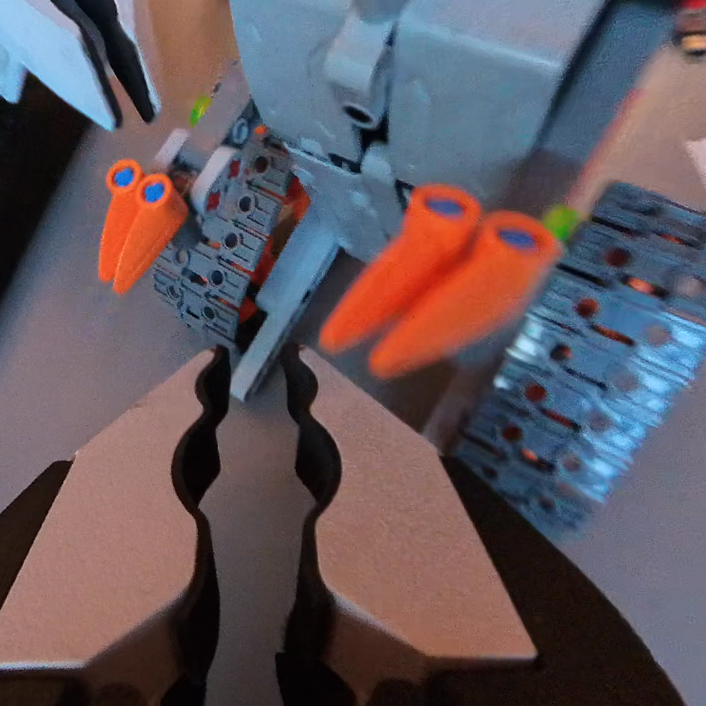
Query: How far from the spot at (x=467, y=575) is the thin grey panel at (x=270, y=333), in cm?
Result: 13.4cm
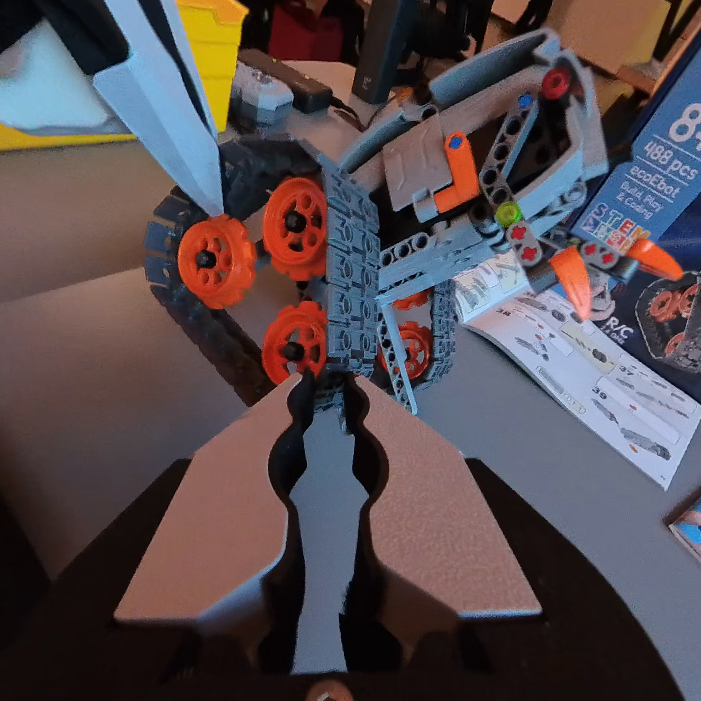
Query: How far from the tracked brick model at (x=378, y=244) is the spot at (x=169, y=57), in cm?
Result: 8.7cm
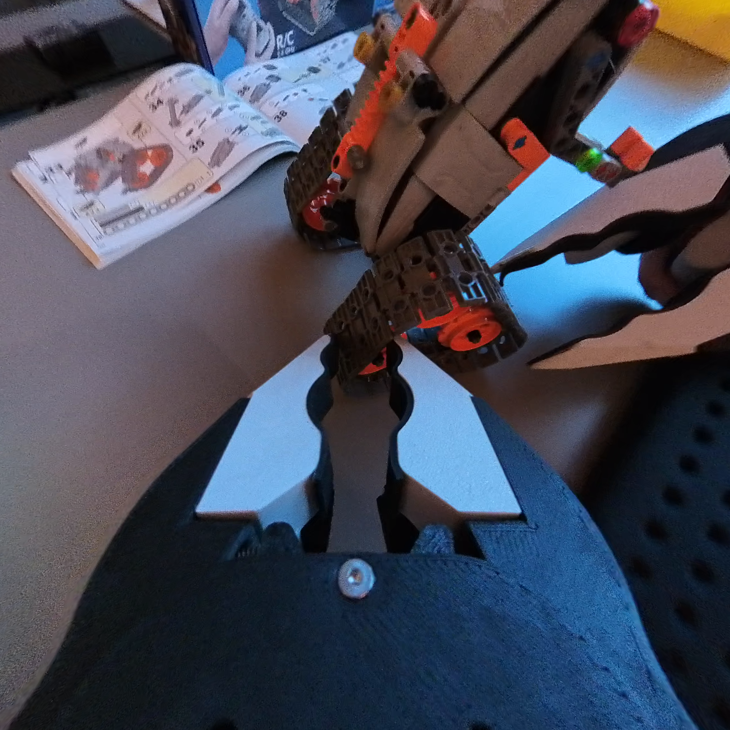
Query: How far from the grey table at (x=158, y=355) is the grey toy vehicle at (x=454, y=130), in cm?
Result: 19.1cm
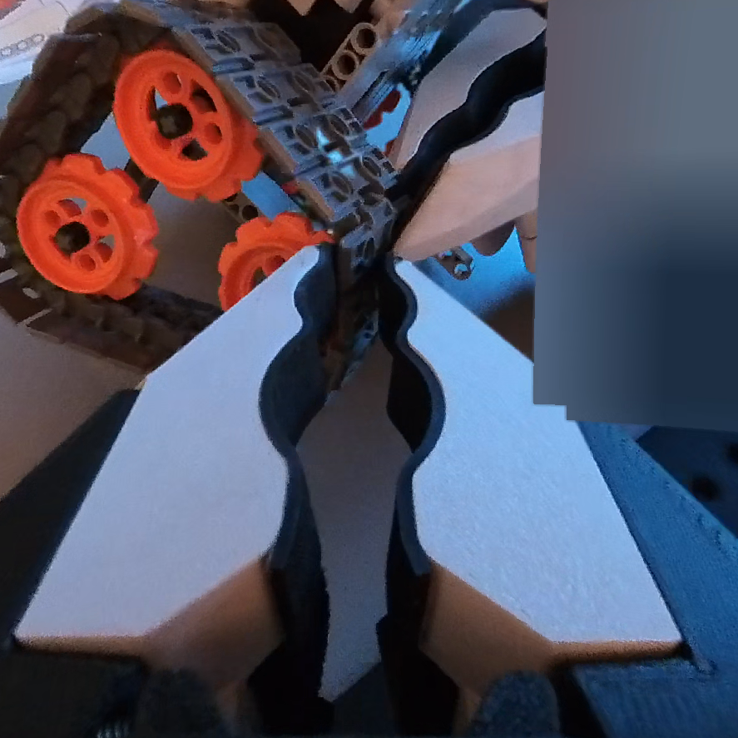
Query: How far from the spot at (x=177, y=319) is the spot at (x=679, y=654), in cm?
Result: 13.7cm
